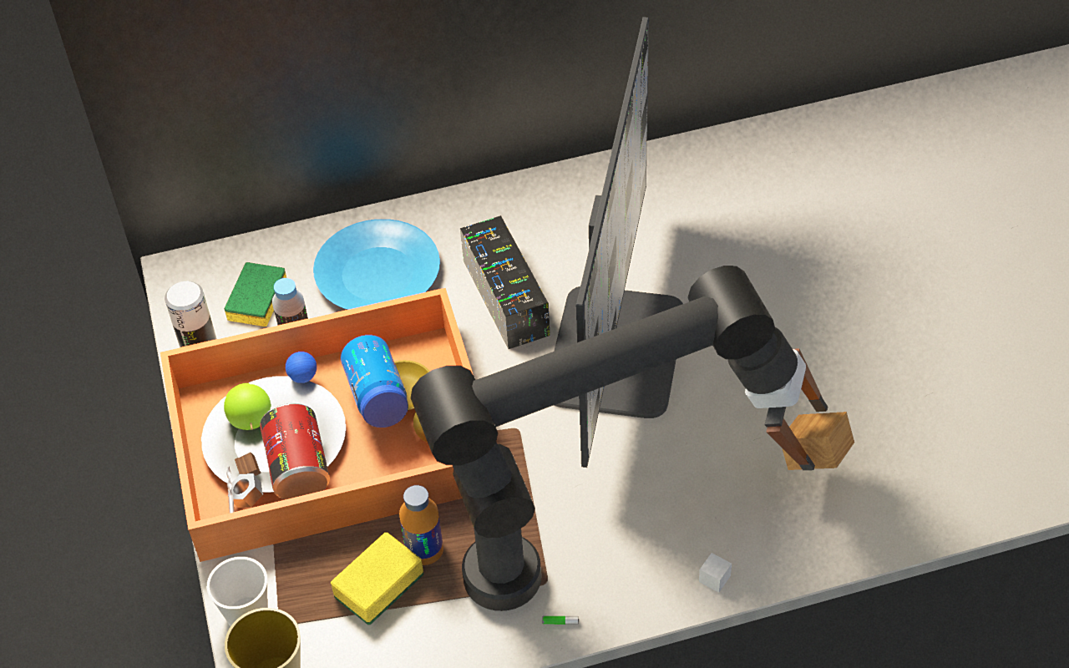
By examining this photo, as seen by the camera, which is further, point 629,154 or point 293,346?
point 293,346

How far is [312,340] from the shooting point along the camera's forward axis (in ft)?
7.71

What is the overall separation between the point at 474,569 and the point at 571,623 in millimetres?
138

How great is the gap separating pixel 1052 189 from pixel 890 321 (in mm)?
375

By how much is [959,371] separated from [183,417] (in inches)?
41.98

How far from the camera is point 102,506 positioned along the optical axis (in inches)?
125.81

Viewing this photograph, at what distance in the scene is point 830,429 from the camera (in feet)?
6.93

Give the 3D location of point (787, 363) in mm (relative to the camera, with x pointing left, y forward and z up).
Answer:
(-300, 2009, -35)

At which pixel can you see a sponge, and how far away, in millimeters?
(377, 578), 2099 millimeters

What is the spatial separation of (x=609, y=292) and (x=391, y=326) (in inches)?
14.57

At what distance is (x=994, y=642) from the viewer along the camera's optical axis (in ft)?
9.63

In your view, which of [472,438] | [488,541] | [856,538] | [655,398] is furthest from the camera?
[655,398]

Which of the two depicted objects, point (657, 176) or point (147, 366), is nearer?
point (657, 176)

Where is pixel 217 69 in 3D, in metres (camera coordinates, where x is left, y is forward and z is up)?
(0.432, 2.306, 0.361)

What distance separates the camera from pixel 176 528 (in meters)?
3.16

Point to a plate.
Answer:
[375, 263]

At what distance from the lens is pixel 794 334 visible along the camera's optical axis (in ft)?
7.80

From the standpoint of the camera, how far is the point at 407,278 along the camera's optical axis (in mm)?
2468

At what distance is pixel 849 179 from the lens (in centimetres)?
256.8
